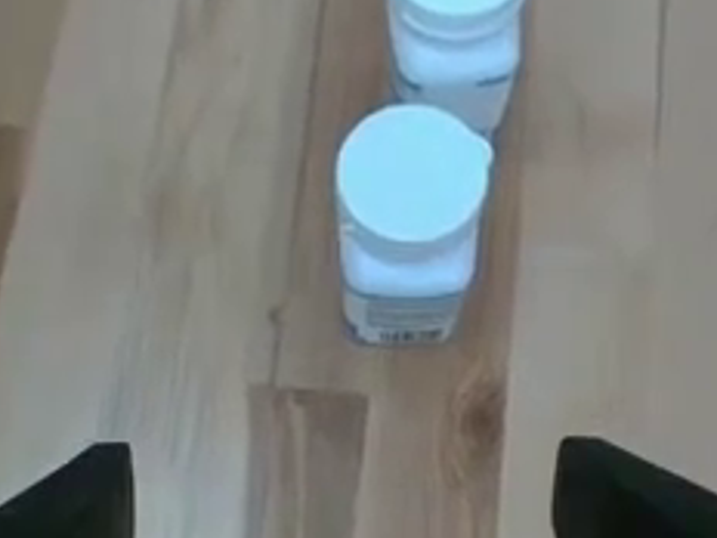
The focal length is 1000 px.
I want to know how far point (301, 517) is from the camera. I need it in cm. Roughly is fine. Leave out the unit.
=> 31
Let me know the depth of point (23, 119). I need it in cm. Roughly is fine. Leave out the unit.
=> 36
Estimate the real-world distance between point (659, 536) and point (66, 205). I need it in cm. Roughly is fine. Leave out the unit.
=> 29
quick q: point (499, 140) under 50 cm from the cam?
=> Yes.
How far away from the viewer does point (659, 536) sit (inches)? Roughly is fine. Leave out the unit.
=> 3
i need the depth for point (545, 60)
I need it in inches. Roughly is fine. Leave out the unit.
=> 14
